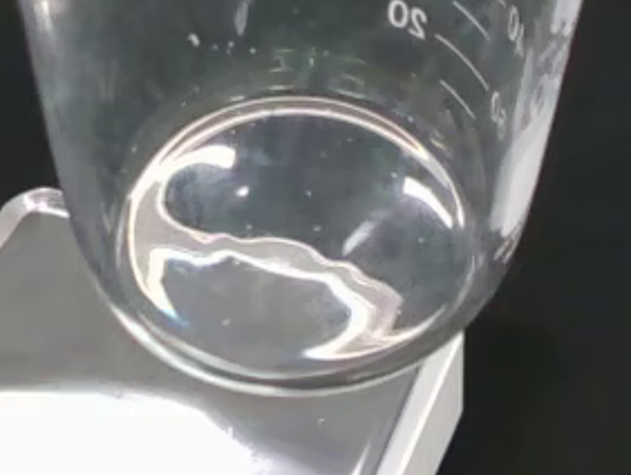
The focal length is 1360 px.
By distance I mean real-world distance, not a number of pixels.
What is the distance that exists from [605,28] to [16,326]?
0.348m

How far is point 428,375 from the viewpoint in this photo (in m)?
0.484

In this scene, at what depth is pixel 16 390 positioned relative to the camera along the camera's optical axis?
1.575ft

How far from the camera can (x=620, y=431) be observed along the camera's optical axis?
0.529 meters

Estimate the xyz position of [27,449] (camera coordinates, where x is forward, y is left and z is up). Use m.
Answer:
(0.463, 0.099, -0.073)

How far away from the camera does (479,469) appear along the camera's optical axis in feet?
1.702

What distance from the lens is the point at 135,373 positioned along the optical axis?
483 mm

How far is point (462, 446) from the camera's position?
20.74 inches

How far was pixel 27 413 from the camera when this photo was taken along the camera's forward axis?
1.553ft

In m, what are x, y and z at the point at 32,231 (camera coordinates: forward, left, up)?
(0.533, 0.112, 0.002)

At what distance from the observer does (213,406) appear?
470 mm

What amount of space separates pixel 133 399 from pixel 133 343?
0.026m

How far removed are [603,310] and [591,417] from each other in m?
0.055

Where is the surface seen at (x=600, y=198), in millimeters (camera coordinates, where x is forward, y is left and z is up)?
(616, -125, 17)

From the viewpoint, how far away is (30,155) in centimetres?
66.9
